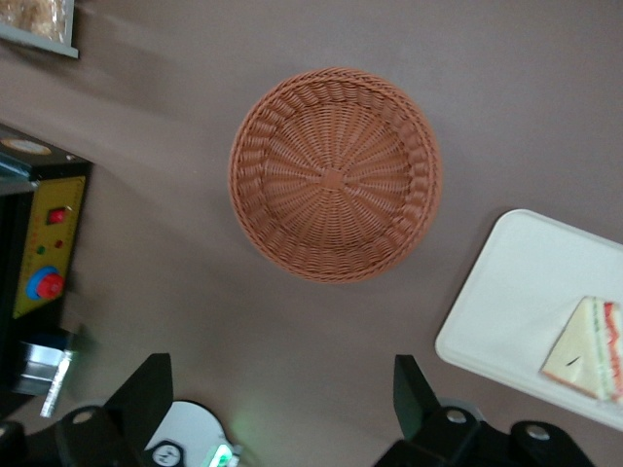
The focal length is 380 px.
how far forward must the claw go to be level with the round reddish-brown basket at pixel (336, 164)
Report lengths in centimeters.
40.9cm

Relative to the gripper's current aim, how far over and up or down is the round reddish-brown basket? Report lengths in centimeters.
4.7cm to the right, then 9.4cm up

